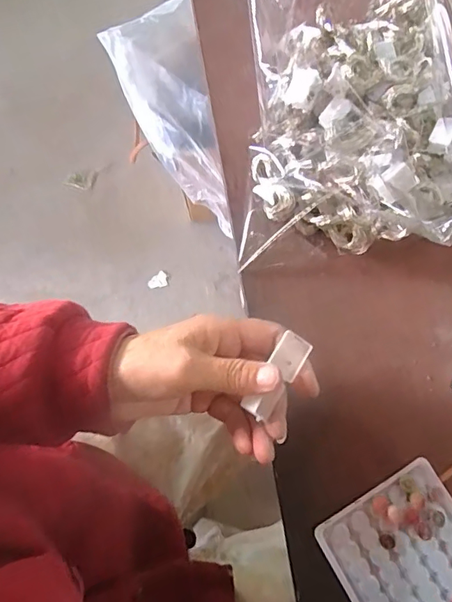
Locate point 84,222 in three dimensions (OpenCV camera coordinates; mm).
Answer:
(-365, -204, 1224)

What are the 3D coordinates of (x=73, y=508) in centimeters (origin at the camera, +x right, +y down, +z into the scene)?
(-12.3, 16.6, 40.4)

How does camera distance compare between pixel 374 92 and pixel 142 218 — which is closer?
pixel 374 92

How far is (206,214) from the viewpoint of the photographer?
1117mm

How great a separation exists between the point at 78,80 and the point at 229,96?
999mm

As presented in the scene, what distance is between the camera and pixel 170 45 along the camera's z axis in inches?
36.50

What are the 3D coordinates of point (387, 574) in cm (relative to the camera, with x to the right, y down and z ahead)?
(10.8, 18.1, 32.9)

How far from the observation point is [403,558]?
13.09 inches

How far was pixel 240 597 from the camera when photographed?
0.50 meters

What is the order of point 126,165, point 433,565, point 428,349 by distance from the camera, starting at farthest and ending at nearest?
1. point 126,165
2. point 428,349
3. point 433,565

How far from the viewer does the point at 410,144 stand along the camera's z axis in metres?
0.34

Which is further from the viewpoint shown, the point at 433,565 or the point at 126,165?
the point at 126,165

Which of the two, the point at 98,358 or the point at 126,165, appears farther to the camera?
the point at 126,165

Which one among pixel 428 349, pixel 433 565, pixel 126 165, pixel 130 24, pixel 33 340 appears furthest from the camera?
pixel 126 165

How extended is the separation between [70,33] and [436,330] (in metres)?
1.38

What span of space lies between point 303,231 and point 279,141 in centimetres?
7.8

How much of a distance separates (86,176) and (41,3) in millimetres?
589

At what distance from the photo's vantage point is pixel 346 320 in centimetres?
37.4

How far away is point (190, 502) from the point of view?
561 millimetres

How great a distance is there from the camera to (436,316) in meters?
0.37

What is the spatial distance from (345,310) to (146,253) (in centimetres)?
89.4

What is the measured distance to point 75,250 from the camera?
48.44 inches

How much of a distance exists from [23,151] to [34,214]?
169 mm
